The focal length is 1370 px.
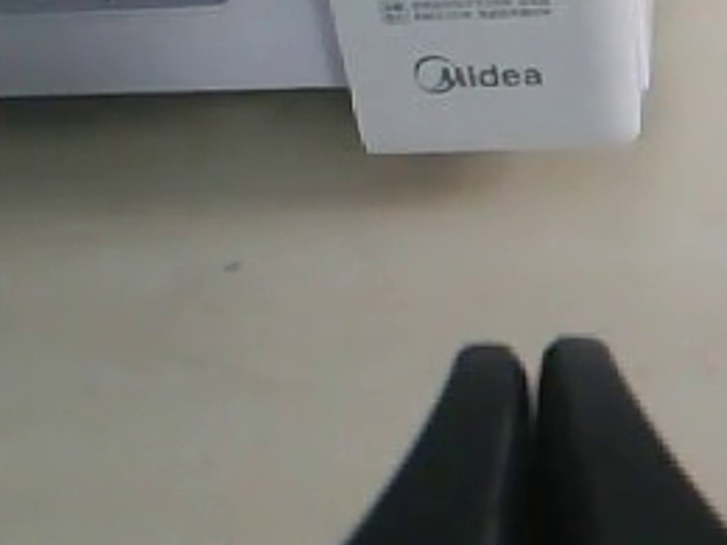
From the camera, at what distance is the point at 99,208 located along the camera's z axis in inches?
17.14

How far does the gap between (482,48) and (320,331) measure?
3.43 inches

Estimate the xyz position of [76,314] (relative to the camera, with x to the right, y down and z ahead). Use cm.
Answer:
(-7.9, 1.0, 40.3)

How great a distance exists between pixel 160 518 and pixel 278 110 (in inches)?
6.13

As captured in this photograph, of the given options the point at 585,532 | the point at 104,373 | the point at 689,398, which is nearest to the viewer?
the point at 585,532

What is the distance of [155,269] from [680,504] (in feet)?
1.08

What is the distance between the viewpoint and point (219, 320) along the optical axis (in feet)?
1.28

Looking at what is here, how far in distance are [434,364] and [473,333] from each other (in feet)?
0.04

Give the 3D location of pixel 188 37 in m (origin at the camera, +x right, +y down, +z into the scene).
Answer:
(-0.053, -0.072, 0.426)

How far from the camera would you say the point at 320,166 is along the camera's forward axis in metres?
0.43

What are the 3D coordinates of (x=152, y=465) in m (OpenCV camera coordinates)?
(-0.051, 0.046, 0.358)

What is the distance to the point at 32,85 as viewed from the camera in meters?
0.46

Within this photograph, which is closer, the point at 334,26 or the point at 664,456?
the point at 664,456

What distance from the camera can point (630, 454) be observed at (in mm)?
96

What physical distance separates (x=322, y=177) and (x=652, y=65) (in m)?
0.11

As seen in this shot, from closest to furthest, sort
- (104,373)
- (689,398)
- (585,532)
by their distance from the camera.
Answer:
(585,532), (689,398), (104,373)

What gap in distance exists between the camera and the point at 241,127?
0.45 m

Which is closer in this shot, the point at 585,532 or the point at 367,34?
the point at 585,532

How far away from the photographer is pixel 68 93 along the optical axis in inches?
17.98

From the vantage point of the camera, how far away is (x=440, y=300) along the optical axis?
1.241 ft

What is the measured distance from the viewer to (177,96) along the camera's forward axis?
0.47 m

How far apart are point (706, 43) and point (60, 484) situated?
0.772 ft

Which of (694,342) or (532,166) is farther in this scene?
(532,166)
